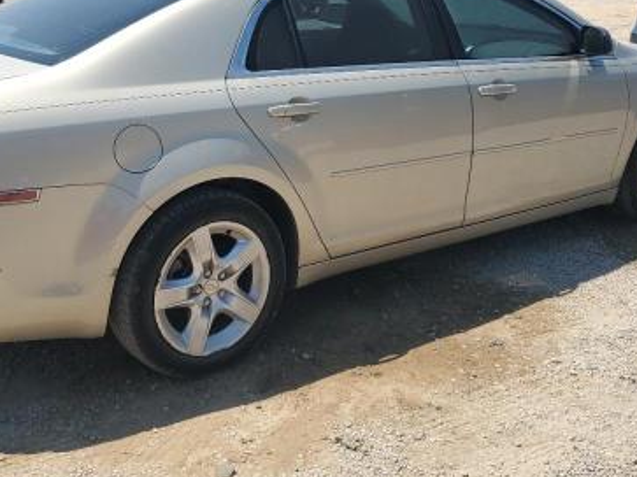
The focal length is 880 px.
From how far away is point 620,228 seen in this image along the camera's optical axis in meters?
5.26

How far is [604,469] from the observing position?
305 cm

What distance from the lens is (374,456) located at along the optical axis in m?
3.05

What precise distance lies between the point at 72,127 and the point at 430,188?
66.8 inches

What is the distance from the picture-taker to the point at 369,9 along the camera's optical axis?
151 inches

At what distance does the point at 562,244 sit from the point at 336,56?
2007mm

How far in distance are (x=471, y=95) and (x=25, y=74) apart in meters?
1.99

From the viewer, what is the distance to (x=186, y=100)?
3.17m

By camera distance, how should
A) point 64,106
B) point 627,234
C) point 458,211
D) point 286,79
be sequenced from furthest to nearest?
point 627,234 > point 458,211 > point 286,79 > point 64,106

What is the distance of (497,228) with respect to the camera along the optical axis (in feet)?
14.5

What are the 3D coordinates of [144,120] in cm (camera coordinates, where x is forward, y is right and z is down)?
(306, -61, -42)

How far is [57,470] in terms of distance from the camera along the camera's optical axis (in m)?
2.90

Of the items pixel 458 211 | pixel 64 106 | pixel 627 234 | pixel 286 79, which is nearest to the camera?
pixel 64 106

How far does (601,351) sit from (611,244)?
4.36 feet

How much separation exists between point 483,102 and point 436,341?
111cm

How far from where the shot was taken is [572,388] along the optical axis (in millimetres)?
3543

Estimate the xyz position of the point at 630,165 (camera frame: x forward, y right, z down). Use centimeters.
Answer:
(508, 176, -42)

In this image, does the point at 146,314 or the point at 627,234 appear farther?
the point at 627,234

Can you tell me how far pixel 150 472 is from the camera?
2919 millimetres

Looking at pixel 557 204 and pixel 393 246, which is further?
pixel 557 204

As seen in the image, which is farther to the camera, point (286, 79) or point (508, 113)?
point (508, 113)

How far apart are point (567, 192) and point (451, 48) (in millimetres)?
1144

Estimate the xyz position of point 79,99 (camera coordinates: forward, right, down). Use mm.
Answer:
(2967, -820, -478)
